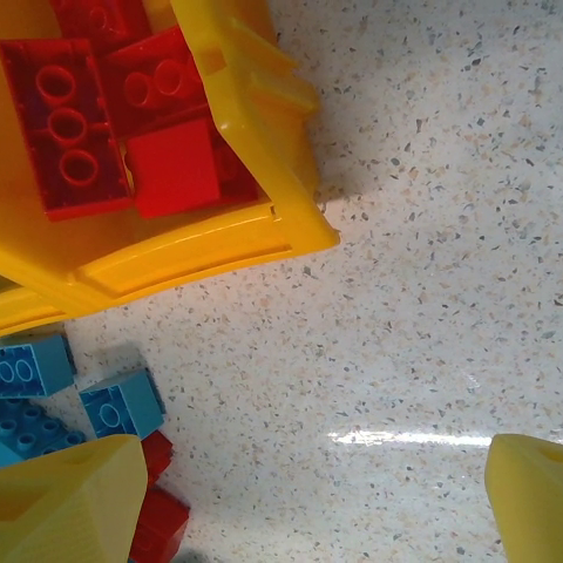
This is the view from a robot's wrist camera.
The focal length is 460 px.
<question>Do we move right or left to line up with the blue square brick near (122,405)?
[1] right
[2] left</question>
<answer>[2] left</answer>
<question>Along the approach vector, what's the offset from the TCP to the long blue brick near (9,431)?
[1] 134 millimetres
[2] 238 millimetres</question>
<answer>[1] 134 millimetres</answer>
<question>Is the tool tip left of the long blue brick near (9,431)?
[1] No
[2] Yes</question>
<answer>[1] No</answer>
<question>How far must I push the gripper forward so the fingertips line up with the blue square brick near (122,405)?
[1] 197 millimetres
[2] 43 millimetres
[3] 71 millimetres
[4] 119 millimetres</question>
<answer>[4] 119 millimetres</answer>
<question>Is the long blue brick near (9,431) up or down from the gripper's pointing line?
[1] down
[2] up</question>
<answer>[1] down</answer>
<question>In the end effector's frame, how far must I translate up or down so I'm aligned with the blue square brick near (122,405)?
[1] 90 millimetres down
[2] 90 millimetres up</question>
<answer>[1] 90 millimetres down</answer>
